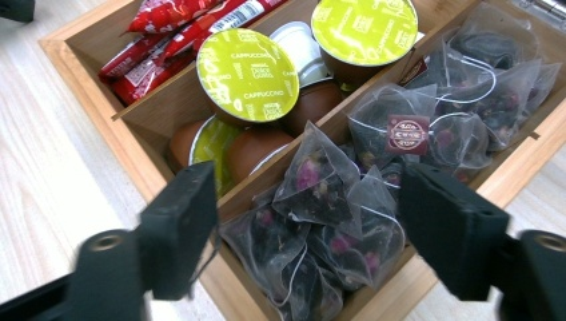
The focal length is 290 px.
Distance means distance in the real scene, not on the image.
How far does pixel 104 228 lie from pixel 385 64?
0.661 ft

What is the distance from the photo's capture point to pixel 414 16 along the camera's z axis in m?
0.148

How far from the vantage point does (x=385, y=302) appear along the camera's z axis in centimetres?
10.6

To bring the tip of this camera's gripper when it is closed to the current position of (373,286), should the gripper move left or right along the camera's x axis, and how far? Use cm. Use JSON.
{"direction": "right", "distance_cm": 2.6}

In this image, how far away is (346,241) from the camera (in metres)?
0.135

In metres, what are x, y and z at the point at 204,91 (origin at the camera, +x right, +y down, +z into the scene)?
(-0.035, -0.031, 0.132)

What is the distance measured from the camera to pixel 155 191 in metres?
0.126

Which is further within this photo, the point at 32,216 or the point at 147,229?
the point at 32,216

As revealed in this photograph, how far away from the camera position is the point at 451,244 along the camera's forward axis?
2.66 inches

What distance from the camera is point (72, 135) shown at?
0.739ft

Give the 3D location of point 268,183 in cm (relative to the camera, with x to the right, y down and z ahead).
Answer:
(-0.7, 1.2, 14.4)

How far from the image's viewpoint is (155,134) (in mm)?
167

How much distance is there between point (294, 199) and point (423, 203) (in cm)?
6.9

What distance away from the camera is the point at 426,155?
146 millimetres

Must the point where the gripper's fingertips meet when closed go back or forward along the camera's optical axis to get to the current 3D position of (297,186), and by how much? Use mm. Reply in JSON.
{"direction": "forward", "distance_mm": 24}

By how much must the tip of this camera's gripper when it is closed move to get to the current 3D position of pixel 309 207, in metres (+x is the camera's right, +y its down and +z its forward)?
(0.004, 0.016, 0.024)

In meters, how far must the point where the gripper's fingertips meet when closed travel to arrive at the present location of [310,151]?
0.023

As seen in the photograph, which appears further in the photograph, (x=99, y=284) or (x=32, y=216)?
(x=32, y=216)

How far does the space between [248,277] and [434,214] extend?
0.088 m

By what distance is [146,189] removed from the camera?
12.7 cm

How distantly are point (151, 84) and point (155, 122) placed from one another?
4.0 cm

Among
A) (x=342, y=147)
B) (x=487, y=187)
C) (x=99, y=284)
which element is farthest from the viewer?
(x=342, y=147)

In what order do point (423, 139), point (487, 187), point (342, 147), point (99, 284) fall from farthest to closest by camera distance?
point (342, 147) → point (423, 139) → point (487, 187) → point (99, 284)

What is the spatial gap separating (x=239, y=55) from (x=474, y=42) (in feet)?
0.447

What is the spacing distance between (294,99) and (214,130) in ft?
0.157

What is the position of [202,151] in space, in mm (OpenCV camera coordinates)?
(-43, -5, 157)

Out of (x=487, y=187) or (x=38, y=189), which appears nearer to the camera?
(x=487, y=187)
